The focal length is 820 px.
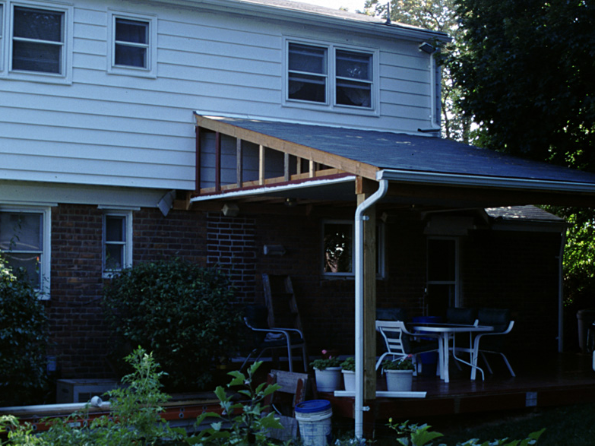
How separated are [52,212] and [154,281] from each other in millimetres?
2003

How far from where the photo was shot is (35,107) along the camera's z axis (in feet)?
34.5

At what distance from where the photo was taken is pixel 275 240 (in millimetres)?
12336

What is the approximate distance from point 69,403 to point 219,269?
2984 mm

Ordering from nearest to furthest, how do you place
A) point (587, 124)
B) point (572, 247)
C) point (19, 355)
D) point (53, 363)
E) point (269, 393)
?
point (269, 393) → point (19, 355) → point (53, 363) → point (587, 124) → point (572, 247)

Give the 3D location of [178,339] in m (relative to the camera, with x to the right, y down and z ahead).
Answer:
(-1.34, 1.32, 9.15)

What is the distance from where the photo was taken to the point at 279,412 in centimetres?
928

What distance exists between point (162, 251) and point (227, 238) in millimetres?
1028

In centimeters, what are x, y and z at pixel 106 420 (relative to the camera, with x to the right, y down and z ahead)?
(-120, 124, 504)

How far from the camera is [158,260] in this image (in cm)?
1094

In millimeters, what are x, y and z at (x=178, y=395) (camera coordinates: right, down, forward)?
(-1320, 1910, 8939)

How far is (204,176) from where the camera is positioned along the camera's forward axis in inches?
454

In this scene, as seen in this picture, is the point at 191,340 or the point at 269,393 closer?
the point at 269,393

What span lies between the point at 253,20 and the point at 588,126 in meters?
5.18

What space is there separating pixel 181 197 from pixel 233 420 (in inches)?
283

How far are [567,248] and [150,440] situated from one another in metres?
16.3

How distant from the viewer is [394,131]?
1356 cm

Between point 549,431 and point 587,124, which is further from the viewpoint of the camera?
point 587,124

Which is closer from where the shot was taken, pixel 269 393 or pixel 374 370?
pixel 269 393

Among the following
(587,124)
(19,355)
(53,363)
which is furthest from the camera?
(587,124)

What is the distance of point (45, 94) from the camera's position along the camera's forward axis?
34.7 ft

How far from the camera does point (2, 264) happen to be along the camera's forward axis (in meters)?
8.23

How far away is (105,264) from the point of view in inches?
437
